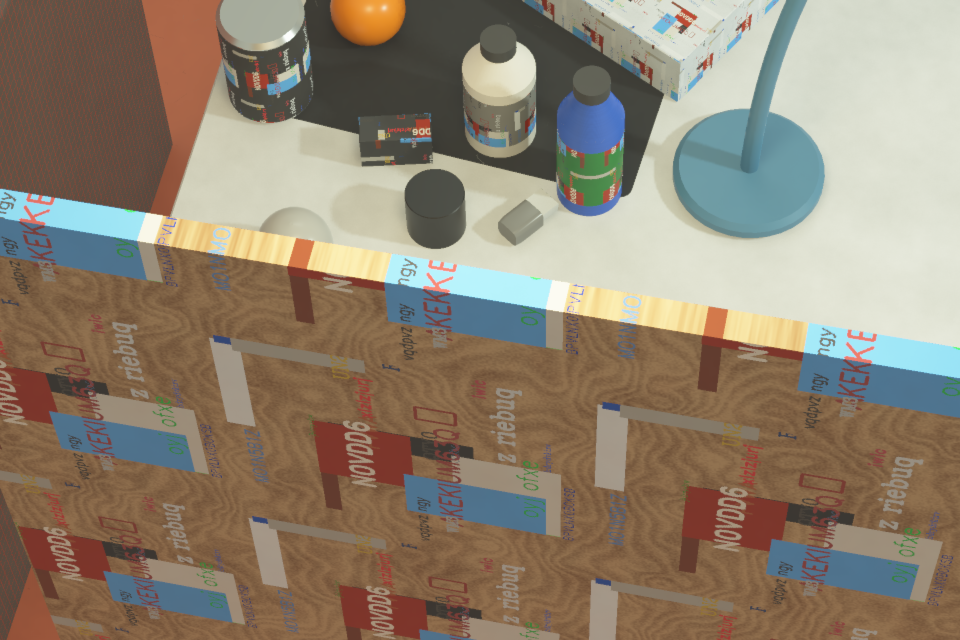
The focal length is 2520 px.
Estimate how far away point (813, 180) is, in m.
2.098
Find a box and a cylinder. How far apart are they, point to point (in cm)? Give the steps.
Box: pixel (395, 140), depth ≈ 210.6 cm
Cylinder: pixel (435, 208), depth ≈ 205.7 cm
Offset in the image plane ≈ 6.8 cm
Depth offset = 210.6 − 205.7 = 4.9 cm
Distance = √(offset in the image plane² + depth offset²) = √(6.8² + 4.9²) = 8.4 cm
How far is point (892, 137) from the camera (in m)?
2.141
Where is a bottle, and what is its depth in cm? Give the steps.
Pixel: (590, 144)
Edge pixels: (557, 140), (623, 141)
Size in pixels = √((623 − 557)² + (141 − 140)²) = 66 px
Physical size ≈ 5.3 cm
Depth = focal length × physical size / size in pixels = 2520 × 5.3 / 66 = 202.4 cm
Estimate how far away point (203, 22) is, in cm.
327.3
